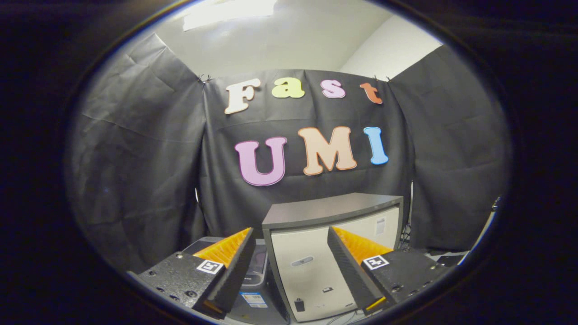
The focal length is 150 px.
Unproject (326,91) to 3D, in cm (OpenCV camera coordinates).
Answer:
(23.1, -61.1, 87.6)

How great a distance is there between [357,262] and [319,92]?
40.64 inches

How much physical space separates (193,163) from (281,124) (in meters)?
0.539

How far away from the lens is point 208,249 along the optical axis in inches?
3.23

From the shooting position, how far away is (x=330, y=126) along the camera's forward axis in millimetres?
831

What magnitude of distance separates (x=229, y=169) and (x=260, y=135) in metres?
0.276

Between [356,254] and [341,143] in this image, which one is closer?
[356,254]

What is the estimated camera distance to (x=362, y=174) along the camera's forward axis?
2.642 feet

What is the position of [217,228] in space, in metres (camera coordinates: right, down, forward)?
(-0.417, 0.382, 0.681)

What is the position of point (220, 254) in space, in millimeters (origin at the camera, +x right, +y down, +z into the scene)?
(-53, 71, 80)

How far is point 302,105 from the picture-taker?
2.735 ft

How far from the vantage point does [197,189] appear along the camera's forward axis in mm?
683

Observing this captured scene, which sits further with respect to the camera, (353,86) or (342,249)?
(353,86)

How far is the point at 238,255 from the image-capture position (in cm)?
8.3

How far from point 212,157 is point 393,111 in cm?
127.4

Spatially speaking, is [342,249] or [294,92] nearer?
[342,249]

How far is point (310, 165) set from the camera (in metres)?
0.783

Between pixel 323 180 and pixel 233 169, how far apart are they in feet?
1.595

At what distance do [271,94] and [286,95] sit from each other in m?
0.094

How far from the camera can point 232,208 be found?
0.722 meters

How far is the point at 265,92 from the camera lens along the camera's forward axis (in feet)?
2.716
